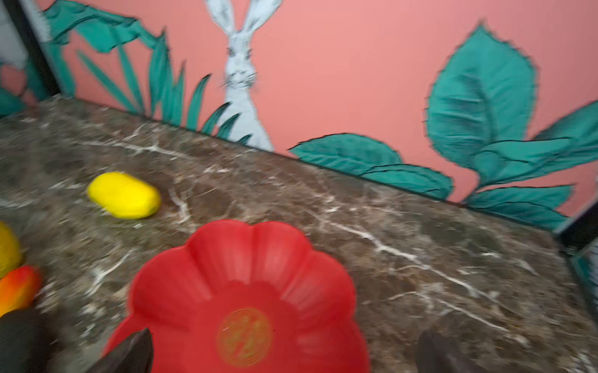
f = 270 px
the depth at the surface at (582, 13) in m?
~0.361 metres.
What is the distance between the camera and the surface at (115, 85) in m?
~0.626 metres.
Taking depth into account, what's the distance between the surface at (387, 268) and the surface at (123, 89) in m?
~0.689 metres.
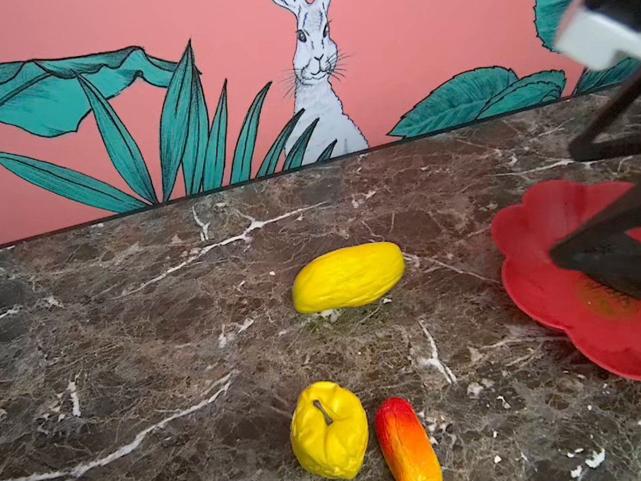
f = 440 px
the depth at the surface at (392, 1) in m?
~0.602 metres.
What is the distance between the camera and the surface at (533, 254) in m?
~0.501 metres.
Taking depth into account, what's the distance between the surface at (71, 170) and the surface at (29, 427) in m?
~0.310 metres.
